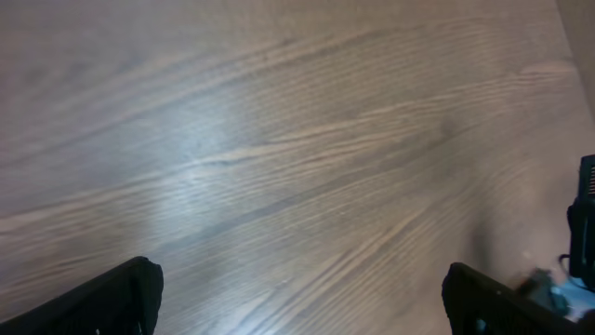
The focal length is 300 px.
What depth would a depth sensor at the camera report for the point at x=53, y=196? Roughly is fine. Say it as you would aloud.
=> Two hundred sixty-five millimetres
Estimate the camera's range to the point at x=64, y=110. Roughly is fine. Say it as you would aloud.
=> Two hundred seventy-six millimetres
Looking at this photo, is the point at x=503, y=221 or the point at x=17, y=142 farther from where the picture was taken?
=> The point at x=503, y=221
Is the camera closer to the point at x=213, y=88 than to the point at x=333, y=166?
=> Yes
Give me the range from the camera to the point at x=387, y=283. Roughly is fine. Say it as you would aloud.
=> Four hundred ten millimetres
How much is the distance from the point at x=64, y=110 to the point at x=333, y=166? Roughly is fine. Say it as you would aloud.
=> Two hundred ninety-two millimetres
